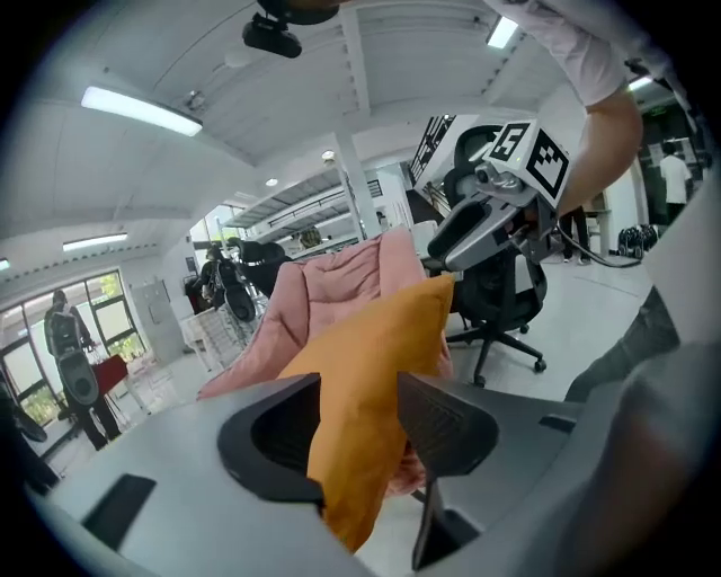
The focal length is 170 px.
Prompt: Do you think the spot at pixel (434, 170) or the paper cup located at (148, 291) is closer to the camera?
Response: I can't find the paper cup in this picture.

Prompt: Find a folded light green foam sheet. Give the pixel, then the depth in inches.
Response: I can't tell, because I don't see any folded light green foam sheet.

